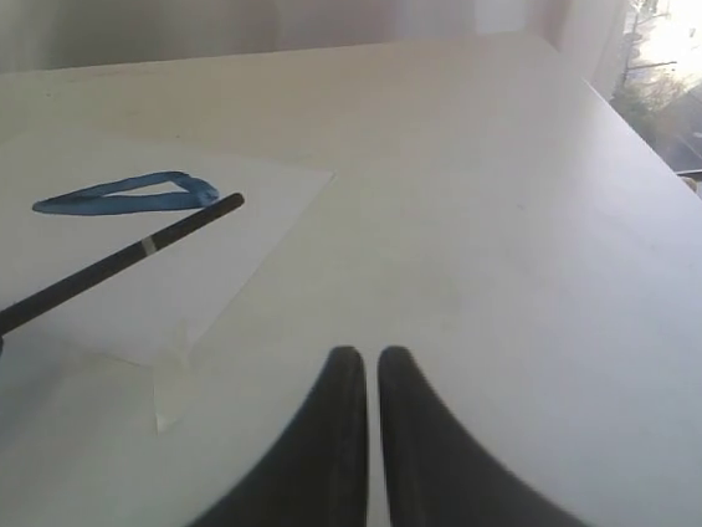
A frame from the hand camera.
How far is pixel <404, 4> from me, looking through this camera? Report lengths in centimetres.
approx. 74.6 centimetres
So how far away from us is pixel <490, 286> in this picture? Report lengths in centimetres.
approx. 36.6 centimetres
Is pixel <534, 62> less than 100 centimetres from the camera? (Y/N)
Y
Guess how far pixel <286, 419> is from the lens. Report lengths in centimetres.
approx. 30.3 centimetres
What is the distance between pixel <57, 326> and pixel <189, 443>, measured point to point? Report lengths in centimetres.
approx. 12.6 centimetres
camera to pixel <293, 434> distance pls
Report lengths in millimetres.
approx. 89 millimetres
